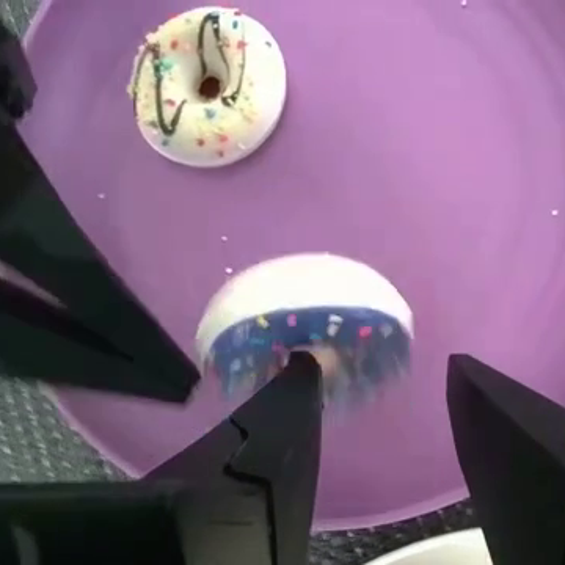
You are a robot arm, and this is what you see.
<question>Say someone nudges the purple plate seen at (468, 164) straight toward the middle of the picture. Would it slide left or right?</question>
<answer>left</answer>
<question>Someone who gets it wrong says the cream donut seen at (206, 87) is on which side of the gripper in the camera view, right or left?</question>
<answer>right</answer>
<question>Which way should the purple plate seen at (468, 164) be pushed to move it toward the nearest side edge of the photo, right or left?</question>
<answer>right</answer>
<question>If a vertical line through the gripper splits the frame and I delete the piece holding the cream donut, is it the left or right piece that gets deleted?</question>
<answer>left</answer>
